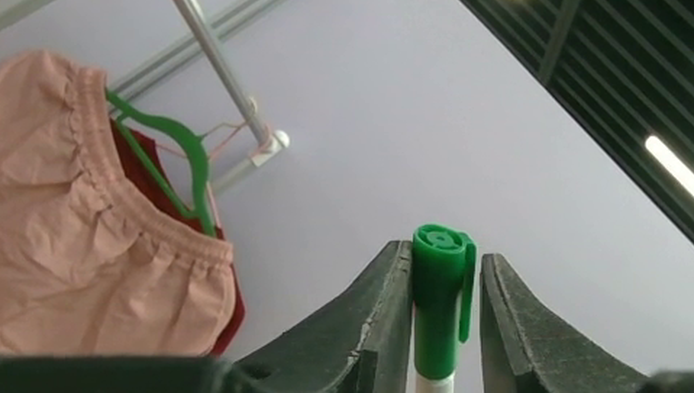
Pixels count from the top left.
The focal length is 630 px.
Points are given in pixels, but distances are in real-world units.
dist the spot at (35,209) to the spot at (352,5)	22 inches
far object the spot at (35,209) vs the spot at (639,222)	the spot at (639,222)
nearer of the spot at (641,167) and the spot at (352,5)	the spot at (352,5)
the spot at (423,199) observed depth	37 inches
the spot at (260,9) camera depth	41 inches
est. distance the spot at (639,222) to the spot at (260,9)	27 inches
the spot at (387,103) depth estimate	39 inches
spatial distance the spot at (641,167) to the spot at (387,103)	100 inches
